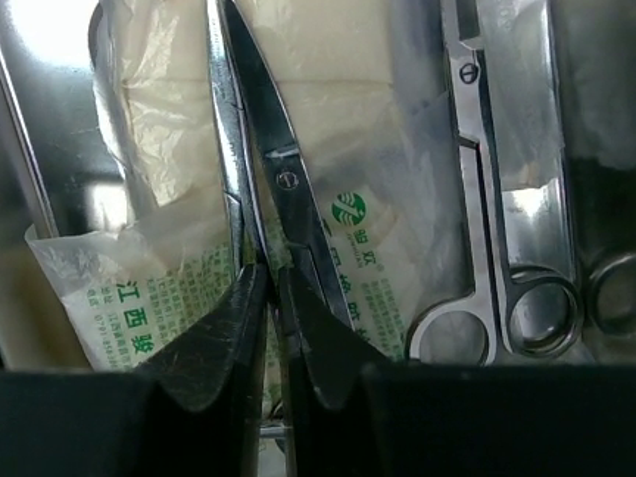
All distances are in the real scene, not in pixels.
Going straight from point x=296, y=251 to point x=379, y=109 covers 38 mm.
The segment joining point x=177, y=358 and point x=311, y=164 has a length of 62 mm.
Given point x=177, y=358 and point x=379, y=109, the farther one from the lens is point x=379, y=109.
